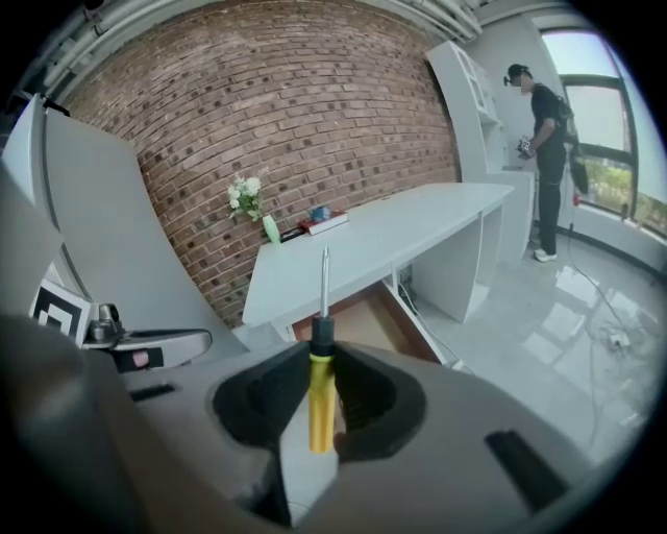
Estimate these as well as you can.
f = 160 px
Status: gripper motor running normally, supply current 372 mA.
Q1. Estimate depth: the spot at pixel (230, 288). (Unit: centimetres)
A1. 76 cm

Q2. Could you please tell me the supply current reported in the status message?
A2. The reported supply current is 372 mA.

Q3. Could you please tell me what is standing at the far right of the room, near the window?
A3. It is a person wearing dark clothes and a cap.

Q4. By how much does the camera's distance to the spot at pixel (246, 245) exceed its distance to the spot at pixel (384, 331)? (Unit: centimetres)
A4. 29 cm

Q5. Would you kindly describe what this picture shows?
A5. A wide-angle view from a gripper holding a yellow and black screwdriver shows a white desk with an open drawer, a vase of white flowers against a brick wall, and a person standing by a window.

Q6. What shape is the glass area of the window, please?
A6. Roughly rectangular panes

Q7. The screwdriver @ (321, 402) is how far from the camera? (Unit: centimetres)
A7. 10 cm

